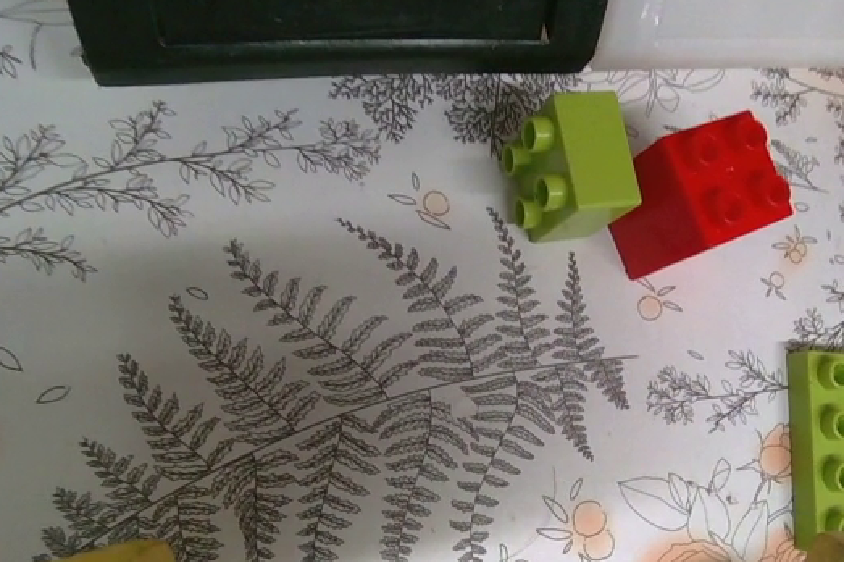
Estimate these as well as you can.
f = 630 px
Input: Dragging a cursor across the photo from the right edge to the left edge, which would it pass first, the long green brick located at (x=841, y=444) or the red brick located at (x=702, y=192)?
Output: the long green brick
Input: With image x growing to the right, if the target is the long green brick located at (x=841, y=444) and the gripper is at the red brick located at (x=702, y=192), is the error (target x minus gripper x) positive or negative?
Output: positive
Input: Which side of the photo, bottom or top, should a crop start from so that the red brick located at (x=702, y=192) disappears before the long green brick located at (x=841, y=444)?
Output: top
